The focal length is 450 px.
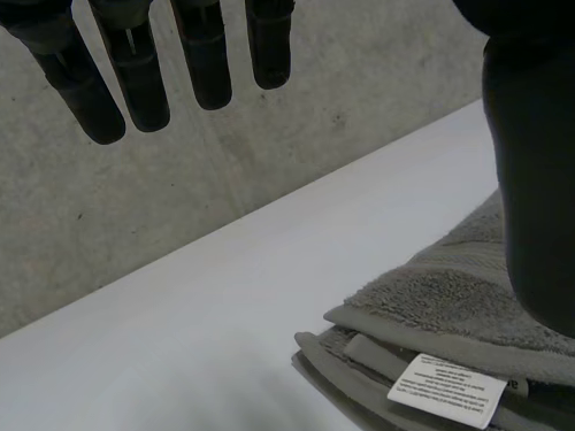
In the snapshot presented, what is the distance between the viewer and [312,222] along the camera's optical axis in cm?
55.6

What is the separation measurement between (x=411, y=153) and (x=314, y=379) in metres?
0.50

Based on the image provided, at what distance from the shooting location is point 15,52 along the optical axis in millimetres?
537

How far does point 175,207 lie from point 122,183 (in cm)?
7.9

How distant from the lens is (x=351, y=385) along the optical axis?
24.3cm

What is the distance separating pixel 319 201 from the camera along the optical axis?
0.63 m

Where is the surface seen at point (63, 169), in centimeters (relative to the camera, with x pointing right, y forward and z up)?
(-28.7, 57.4, 5.9)

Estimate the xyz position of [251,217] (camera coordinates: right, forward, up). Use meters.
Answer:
(-0.054, 0.672, -0.004)

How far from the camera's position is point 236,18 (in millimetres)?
654

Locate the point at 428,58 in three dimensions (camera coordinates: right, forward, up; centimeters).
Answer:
(24.9, 81.7, 27.8)

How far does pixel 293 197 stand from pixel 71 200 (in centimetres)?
31.0

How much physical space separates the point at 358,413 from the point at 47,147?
506 mm

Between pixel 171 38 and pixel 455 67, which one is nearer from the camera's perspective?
pixel 171 38

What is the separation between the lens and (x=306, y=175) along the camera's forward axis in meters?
0.73

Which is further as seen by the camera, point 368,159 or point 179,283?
point 368,159

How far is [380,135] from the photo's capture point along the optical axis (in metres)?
0.79

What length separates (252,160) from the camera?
27.19 inches

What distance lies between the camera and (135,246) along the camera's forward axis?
2.054ft

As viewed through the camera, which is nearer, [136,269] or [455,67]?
[136,269]

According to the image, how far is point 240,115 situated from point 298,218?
0.19 m

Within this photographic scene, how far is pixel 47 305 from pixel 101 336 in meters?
0.17
